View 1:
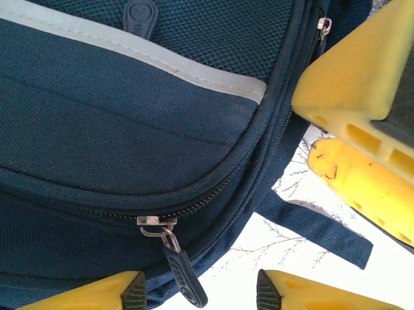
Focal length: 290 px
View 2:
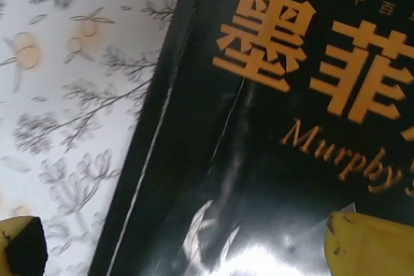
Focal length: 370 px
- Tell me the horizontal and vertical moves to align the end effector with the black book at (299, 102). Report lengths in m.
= right 0.035, then up 0.022
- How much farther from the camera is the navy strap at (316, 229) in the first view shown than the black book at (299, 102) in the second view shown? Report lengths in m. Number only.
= 0.126
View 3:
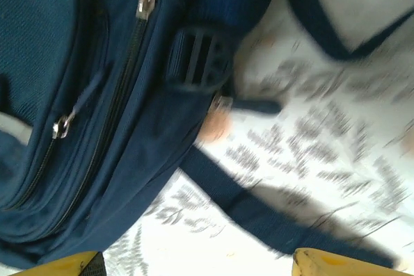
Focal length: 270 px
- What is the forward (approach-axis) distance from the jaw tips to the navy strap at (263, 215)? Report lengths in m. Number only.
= 0.072
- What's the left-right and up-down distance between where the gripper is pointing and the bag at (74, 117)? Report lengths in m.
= left 0.067, then up 0.030
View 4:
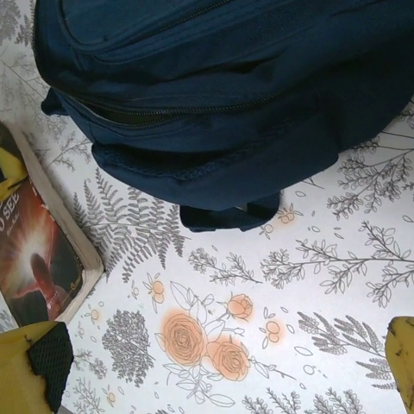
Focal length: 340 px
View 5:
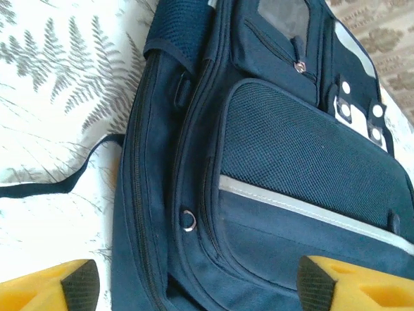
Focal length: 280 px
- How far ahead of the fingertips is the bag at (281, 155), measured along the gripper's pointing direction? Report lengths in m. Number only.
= 0.117
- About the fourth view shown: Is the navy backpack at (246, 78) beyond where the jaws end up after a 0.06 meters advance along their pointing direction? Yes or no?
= yes
